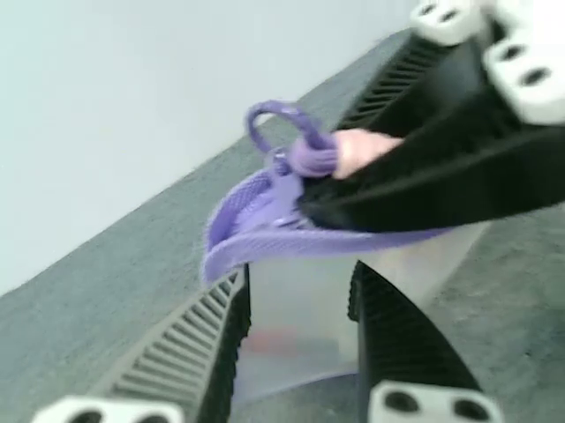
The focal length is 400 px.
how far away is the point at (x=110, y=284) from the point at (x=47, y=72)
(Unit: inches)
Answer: It's about 9.7 inches.
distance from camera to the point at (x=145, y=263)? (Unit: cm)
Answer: Approximately 46.5 centimetres.
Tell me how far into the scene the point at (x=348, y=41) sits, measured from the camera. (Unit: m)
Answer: The point at (x=348, y=41) sits about 0.695 metres away.
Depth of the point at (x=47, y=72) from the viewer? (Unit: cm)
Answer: 44.3 centimetres, roughly.
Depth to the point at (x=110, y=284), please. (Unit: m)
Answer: It's 0.453 metres away.
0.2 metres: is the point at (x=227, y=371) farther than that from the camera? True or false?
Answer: false
